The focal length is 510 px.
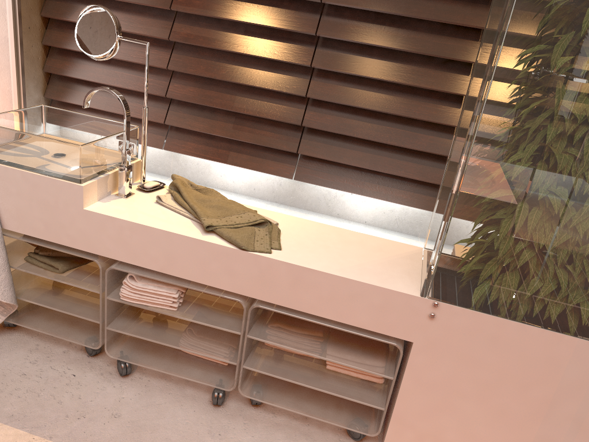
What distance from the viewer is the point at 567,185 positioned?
1227 mm

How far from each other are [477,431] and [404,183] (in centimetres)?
206

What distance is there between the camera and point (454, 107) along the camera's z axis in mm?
3129

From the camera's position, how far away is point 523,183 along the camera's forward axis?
1.25 metres

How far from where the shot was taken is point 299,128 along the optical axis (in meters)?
3.45

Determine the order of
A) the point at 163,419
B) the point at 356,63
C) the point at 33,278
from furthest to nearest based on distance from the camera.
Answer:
the point at 356,63, the point at 33,278, the point at 163,419

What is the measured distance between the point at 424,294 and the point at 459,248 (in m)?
0.17

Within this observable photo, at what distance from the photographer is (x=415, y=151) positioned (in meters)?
3.31

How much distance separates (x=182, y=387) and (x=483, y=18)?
2.52 m

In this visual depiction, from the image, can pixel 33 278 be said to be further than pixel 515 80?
Yes

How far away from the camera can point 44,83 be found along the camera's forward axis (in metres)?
3.76

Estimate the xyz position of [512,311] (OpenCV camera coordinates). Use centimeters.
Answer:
(59, 24, 137)

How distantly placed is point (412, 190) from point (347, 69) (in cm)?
89

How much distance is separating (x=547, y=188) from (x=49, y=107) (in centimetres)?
171

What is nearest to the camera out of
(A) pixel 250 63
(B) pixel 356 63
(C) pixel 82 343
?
(C) pixel 82 343

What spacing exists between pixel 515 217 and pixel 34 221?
1.48 metres

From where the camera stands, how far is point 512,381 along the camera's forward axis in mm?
1447

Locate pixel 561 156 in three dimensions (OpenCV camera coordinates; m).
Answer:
(0.63, -0.15, 1.21)

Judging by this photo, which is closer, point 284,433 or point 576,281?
point 576,281

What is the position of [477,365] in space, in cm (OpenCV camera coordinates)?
(52, 41, 146)

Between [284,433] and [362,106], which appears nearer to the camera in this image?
[284,433]

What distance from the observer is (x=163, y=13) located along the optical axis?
3416mm

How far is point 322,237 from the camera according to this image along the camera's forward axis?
170cm
